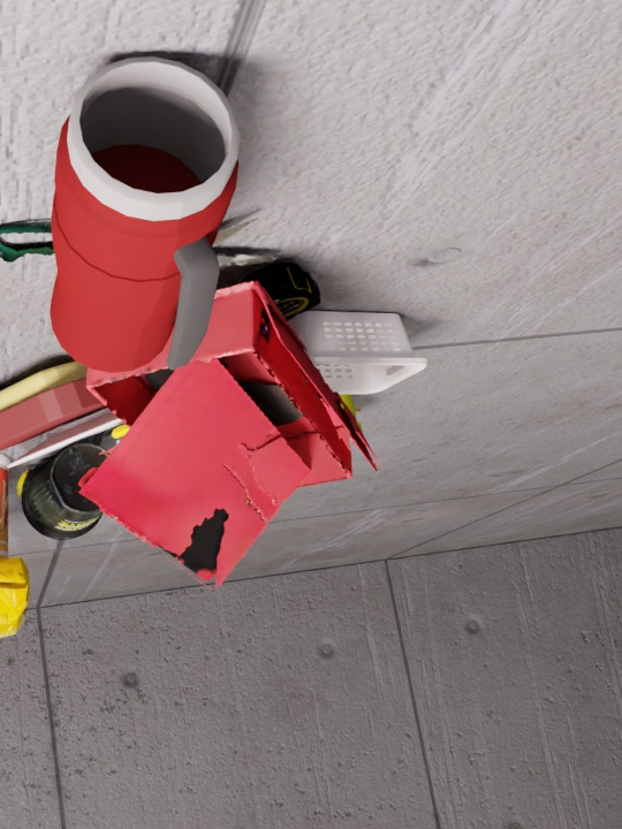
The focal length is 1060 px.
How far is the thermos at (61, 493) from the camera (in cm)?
113.2
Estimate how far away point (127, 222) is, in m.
0.51
